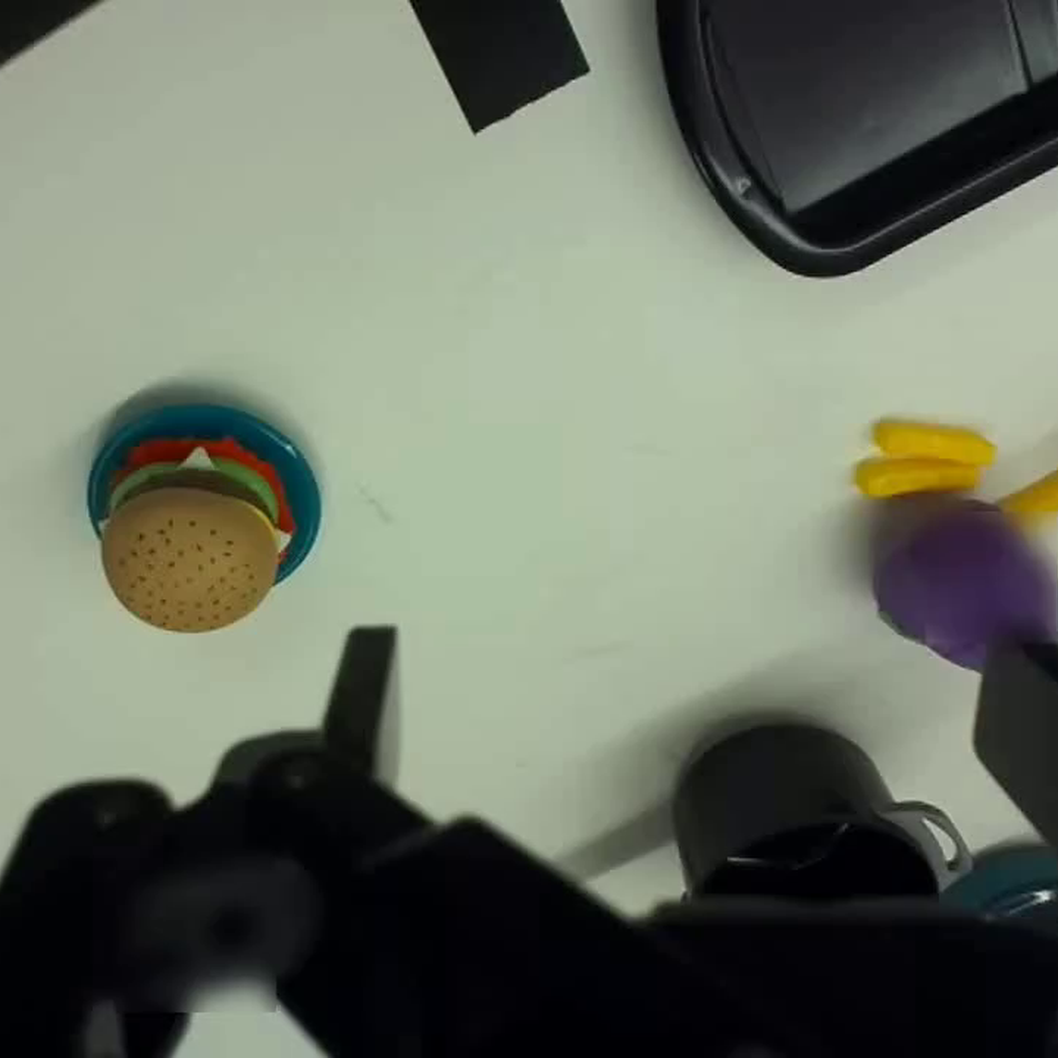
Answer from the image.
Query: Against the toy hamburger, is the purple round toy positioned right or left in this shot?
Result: right
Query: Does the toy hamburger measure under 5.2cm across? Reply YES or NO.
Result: NO
